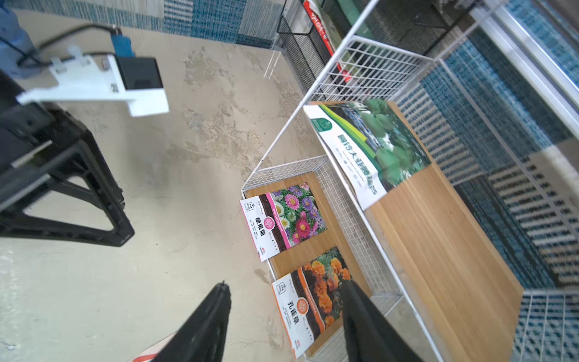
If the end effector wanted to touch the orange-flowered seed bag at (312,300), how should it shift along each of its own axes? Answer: Right 4.8 centimetres; down 27.0 centimetres; forward 18.2 centimetres.
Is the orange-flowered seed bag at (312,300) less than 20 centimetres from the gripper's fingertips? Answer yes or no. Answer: No.
